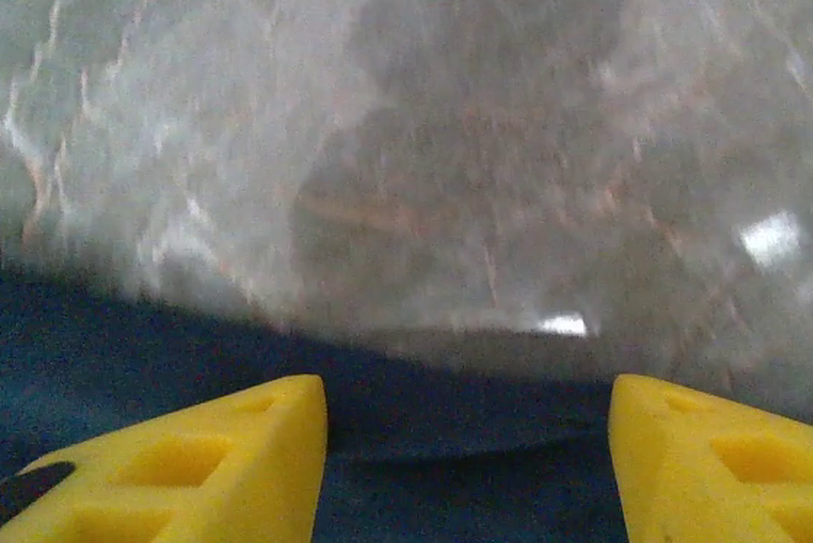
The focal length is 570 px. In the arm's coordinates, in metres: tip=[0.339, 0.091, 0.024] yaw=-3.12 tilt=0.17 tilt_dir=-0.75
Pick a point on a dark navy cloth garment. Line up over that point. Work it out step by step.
Dark navy cloth garment: pixel (442, 456)
Where the gripper would land: (475, 370)
Error right in the picture ≈ -0.006 m
Error up in the picture ≈ -0.018 m
Picture right, in the arm's axes = (cos(yaw), sin(yaw)) = (cos(-3.12), sin(-3.12)) = (-1.000, -0.022)
Picture up, in the arm's axes = (-sin(yaw), cos(yaw)) = (0.022, -1.000)
Move = error right × picture right + error up × picture up = -0.006 × (-1.000, -0.022) + (-0.018) × (0.022, -1.000) = (0.006, 0.018) m
Goal = tip + move = (0.339, 0.091) + (0.006, 0.018) = (0.345, 0.109) m
Distance to move = √(0.006² + 0.018²) = 0.019 m
Lined up before the move (within 0.02 m)? 0.019 < 0.02, so yes
